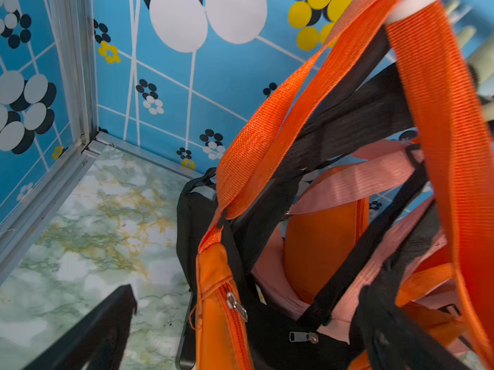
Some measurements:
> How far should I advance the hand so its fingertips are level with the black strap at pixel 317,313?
around 4.4 inches
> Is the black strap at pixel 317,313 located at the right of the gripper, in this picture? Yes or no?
yes
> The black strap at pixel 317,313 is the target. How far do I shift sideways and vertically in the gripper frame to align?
3.6 inches to the right; 7.3 inches down
